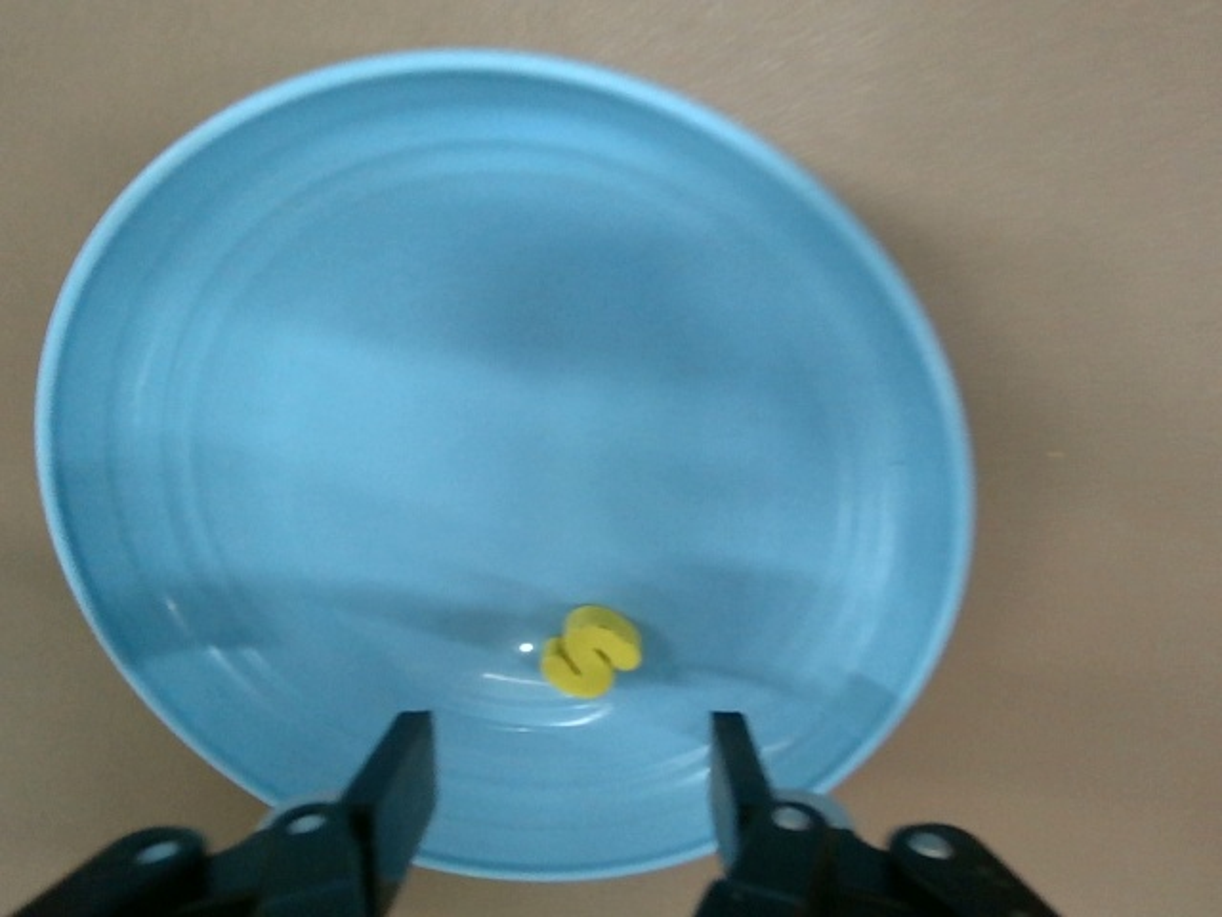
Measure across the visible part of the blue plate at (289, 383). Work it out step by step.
Physical size ≈ 19.2 cm
Edges: (66, 284), (945, 642)
Size in the image = √((945 - 66)² + (642 - 284)²) = 949 px
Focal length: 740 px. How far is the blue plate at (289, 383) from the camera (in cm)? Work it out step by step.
Depth = focal length · physical size / size in the image = 740 · 19.2 / 949 = 15.0 cm
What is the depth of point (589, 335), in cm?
15.9
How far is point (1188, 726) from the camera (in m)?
0.20
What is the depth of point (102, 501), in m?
0.16
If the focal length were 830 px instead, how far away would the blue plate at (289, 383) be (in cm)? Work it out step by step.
Depth = focal length · physical size / size in the image = 830 · 19.2 / 949 = 16.8 cm
